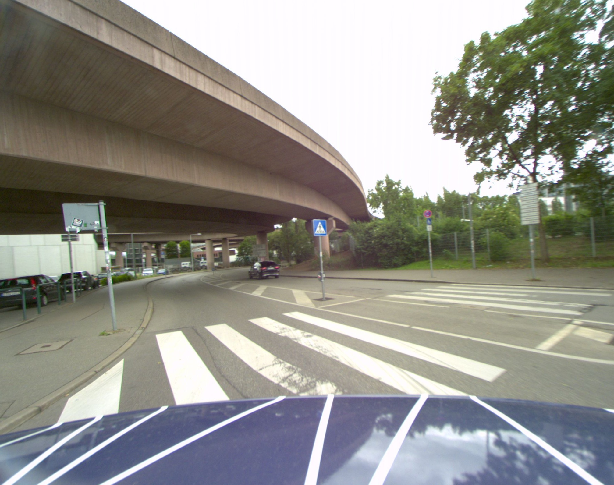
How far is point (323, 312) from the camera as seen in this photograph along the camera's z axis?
8.90m

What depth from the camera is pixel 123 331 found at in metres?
7.41

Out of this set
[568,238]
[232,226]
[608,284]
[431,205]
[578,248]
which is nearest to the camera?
[608,284]

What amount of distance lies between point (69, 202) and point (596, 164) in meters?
32.0

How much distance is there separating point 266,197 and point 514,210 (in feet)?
60.3

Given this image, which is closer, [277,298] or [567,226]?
[277,298]

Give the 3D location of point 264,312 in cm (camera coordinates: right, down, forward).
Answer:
(-134, 229, 908)

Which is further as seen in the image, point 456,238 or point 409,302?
point 456,238

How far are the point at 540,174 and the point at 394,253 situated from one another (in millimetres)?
11022

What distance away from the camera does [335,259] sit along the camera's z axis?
33.2 meters

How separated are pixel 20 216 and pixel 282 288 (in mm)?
16258

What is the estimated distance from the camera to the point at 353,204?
40520 millimetres

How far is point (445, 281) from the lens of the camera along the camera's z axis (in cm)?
1379

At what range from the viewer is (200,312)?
983 centimetres

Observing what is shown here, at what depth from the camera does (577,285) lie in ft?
31.4

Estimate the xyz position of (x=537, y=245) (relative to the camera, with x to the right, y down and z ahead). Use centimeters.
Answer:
(1526, 17, 1696)

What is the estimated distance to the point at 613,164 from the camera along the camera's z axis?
45.7 ft

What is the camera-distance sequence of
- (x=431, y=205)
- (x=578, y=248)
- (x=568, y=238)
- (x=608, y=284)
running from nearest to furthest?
(x=608, y=284) → (x=578, y=248) → (x=568, y=238) → (x=431, y=205)

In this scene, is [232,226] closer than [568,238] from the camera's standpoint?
No

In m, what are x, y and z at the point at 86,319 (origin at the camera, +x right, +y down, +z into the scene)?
(-6.92, 2.46, 9.36)

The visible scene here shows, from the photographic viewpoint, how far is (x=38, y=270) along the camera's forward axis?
63.1 metres

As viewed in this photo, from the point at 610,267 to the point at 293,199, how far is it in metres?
19.8

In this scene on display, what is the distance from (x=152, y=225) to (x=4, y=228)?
9.01 meters
